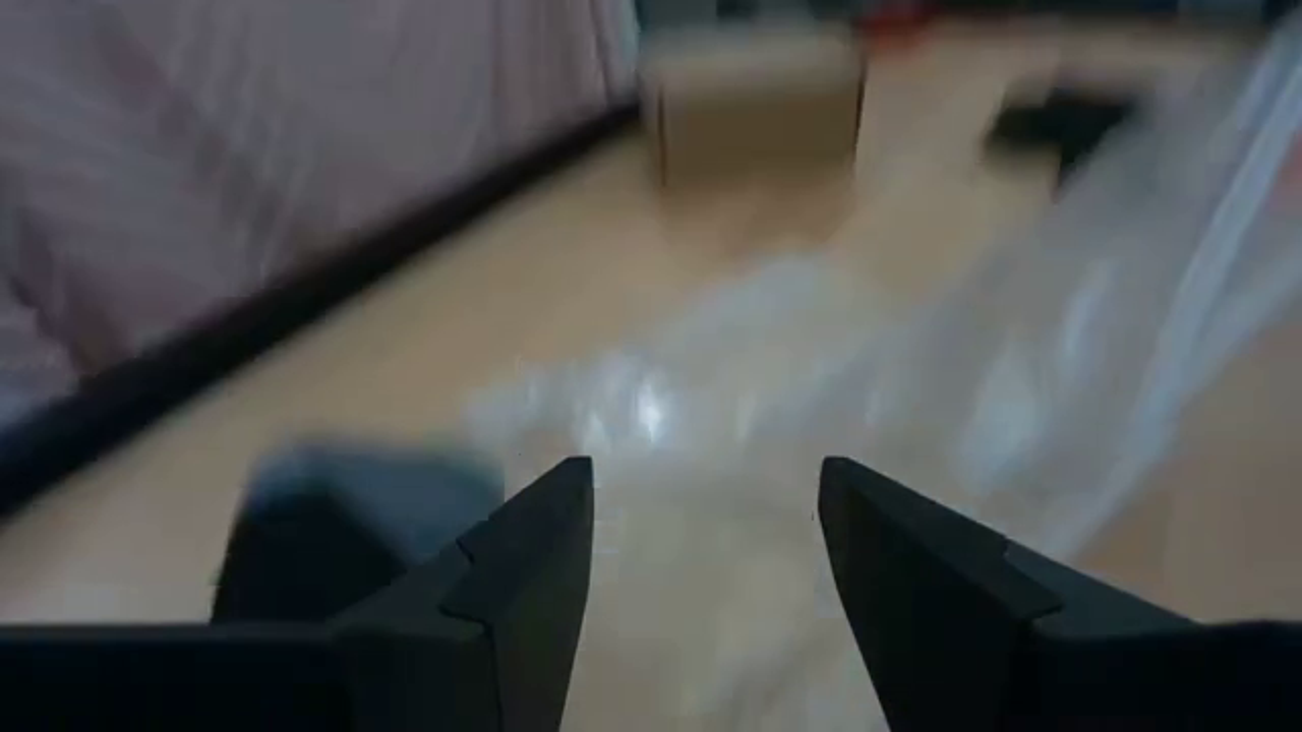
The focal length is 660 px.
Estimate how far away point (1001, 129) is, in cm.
34.8
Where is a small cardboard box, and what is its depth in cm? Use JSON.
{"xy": [753, 90], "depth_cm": 32.5}
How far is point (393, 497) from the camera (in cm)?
12.5
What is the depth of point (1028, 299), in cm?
24.8
